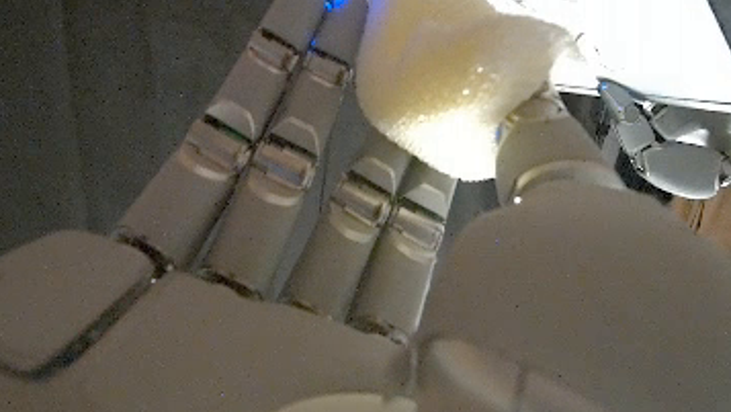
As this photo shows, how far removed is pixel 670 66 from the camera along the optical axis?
31.9 cm

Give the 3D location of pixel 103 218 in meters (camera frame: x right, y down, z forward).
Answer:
(-0.381, 0.016, 0.630)

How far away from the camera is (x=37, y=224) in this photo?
1.929ft

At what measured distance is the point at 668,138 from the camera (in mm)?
395

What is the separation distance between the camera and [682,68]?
31.5 cm

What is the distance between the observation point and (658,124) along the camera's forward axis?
39.4 cm

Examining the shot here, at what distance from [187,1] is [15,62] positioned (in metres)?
0.215

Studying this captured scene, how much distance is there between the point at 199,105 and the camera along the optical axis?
0.638m

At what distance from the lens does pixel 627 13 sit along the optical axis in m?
0.277

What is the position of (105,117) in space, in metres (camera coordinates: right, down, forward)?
(-0.349, -0.109, 0.580)

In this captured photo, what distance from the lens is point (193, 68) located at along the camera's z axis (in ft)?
2.016

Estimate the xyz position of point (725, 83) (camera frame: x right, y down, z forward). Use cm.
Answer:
(22.8, -7.3, 30.8)

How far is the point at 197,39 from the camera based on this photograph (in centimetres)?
60.2
